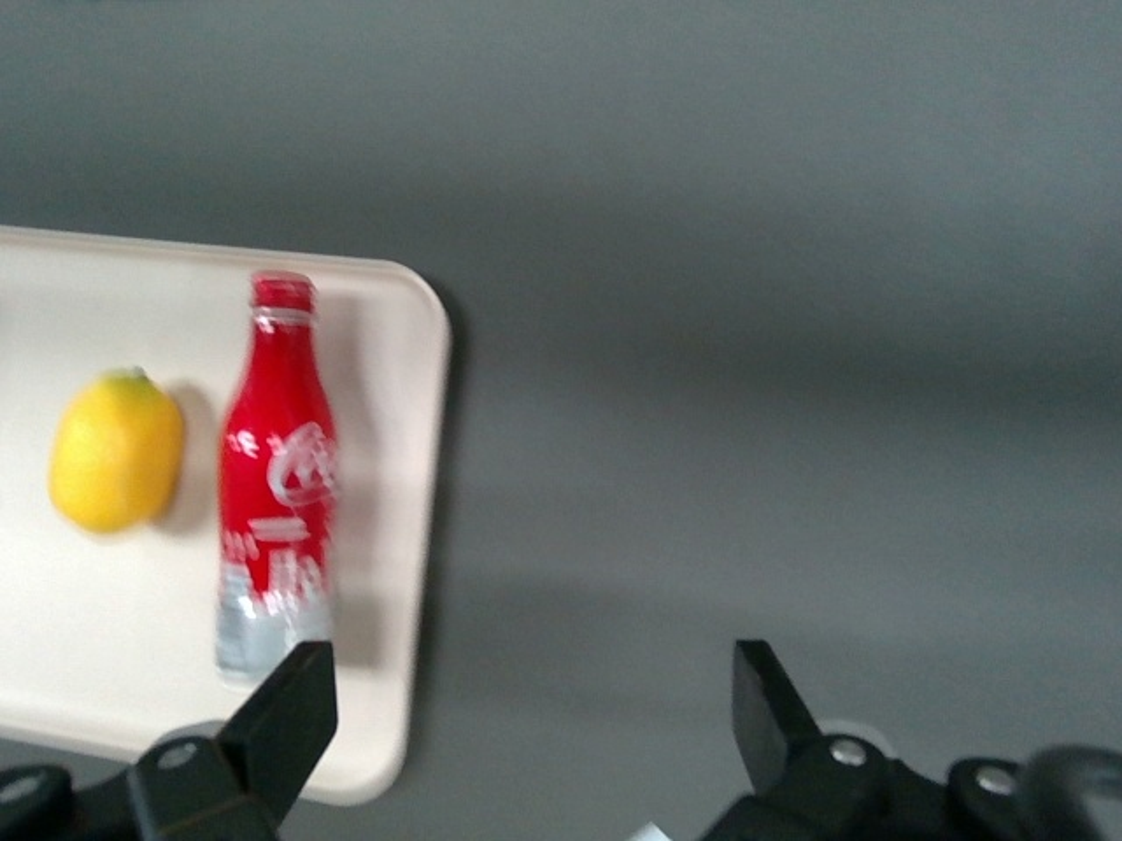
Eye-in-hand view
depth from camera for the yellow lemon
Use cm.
31.4
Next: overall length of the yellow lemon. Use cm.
7.8
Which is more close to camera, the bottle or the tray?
bottle
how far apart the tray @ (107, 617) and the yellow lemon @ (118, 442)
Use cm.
11.5
